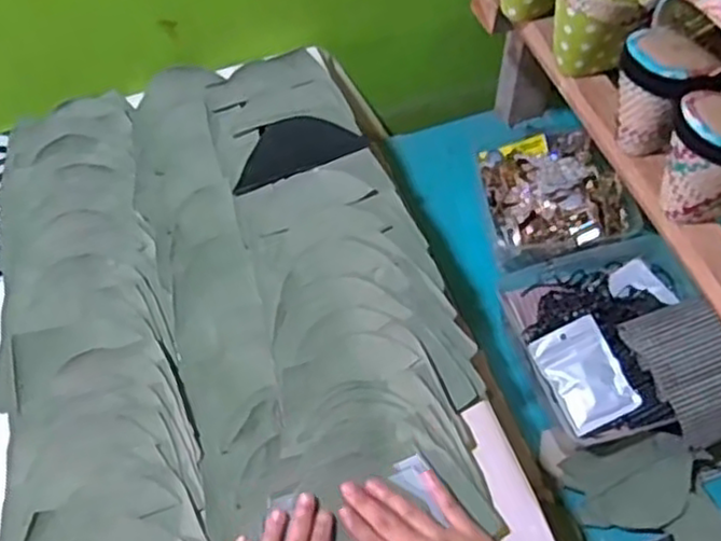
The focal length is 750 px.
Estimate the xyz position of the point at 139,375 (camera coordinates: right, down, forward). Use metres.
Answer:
(-0.191, 0.093, 0.634)

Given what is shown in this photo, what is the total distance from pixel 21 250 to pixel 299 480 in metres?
0.361

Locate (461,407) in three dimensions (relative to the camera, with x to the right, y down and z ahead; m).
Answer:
(0.082, 0.114, 0.600)

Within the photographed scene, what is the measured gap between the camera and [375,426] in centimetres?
59.6

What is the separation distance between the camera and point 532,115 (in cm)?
99.1

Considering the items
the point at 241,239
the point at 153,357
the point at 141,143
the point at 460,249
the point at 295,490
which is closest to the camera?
the point at 295,490

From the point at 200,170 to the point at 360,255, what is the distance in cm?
20.2

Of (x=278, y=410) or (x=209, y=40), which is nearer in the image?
(x=278, y=410)

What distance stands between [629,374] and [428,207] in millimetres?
328

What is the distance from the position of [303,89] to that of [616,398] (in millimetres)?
447

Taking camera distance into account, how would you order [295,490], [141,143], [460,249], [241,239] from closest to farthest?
1. [295,490]
2. [241,239]
3. [141,143]
4. [460,249]

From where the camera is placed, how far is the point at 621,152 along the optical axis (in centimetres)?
62.4

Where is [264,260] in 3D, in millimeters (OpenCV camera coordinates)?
(-91, -7, 705)

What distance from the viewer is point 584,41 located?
63.1 cm

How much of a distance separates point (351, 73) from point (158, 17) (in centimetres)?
23.9

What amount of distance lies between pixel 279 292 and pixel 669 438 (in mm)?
387

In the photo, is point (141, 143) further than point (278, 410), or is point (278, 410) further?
point (141, 143)

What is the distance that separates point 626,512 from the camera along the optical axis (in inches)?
27.03

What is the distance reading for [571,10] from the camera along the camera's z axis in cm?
61.2

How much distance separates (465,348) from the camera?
630 mm

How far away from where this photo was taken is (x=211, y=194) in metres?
0.751

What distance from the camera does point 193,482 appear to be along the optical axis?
1.927ft

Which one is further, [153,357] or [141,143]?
[141,143]
